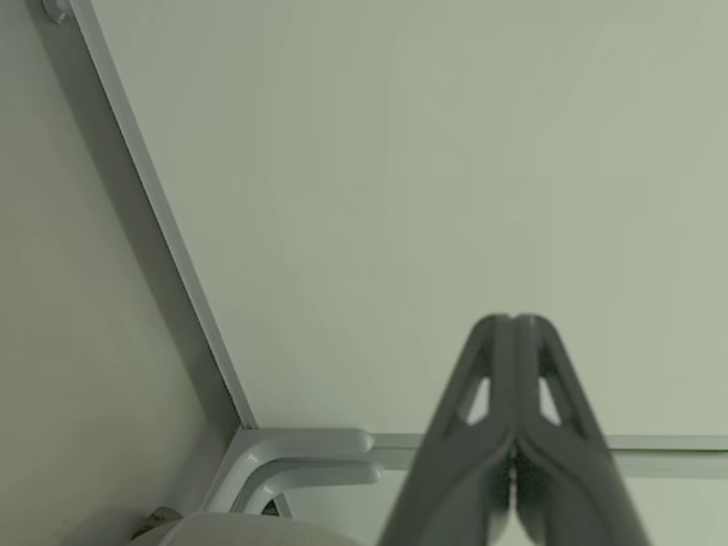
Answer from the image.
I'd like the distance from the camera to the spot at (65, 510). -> Roughly 0.77 meters from the viewpoint.
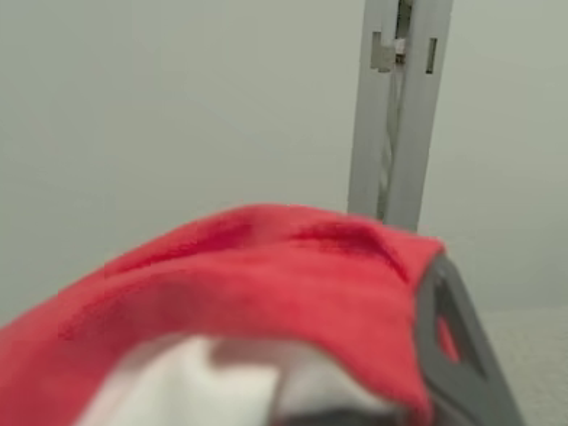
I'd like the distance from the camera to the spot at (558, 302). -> Roughly 0.83 meters from the viewpoint.
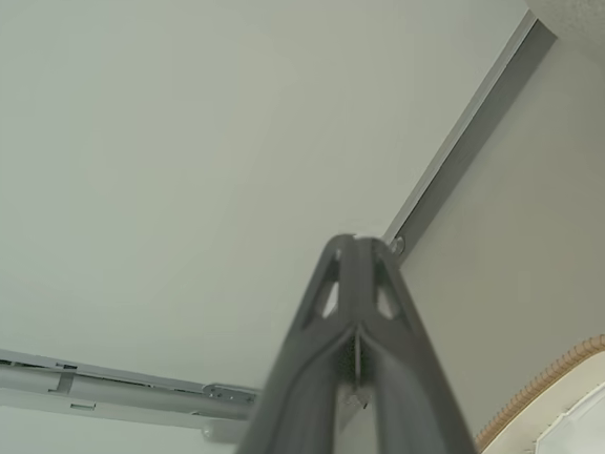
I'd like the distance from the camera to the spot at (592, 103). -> Roughly 0.66 meters from the viewpoint.
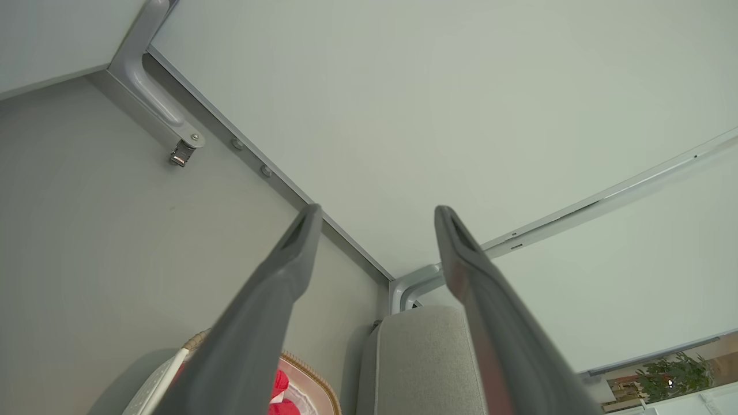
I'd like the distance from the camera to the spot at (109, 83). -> Roughly 0.58 meters from the viewpoint.
